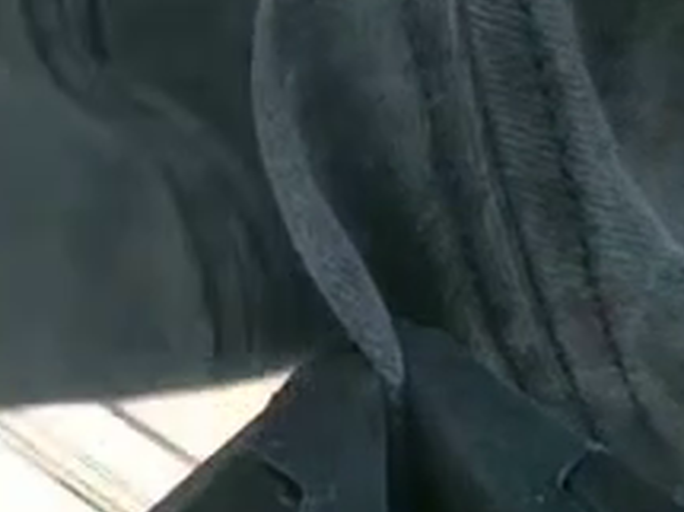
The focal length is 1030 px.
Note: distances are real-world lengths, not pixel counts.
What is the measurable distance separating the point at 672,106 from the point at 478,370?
0.04 metres

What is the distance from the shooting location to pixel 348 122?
0.12 m

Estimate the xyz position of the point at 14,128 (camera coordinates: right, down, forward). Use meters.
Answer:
(-0.043, -0.017, 0.133)

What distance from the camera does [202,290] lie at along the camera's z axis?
0.438ft

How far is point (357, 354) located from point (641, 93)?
4.7cm

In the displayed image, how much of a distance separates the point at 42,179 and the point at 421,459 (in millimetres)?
70

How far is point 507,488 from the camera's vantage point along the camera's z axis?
7.1cm

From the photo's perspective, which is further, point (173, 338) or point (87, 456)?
point (87, 456)

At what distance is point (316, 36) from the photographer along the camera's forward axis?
0.12m

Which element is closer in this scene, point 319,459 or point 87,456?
point 319,459

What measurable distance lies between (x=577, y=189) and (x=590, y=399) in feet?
0.08

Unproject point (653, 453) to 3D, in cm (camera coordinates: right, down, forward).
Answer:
(3.4, 2.1, 11.7)

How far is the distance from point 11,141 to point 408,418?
71 mm

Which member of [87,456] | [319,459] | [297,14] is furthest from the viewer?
[87,456]

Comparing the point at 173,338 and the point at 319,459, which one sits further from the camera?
the point at 173,338

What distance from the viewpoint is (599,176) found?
11.0cm

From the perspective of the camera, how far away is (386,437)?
85mm

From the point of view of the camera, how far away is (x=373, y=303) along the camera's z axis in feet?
0.35

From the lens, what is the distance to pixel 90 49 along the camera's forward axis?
13.4cm

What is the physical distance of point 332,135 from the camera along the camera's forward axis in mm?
119

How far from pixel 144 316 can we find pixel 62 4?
0.04 metres

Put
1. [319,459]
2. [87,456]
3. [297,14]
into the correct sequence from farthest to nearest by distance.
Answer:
[87,456] > [297,14] > [319,459]

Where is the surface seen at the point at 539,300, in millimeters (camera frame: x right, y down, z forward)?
(21, 5, 114)
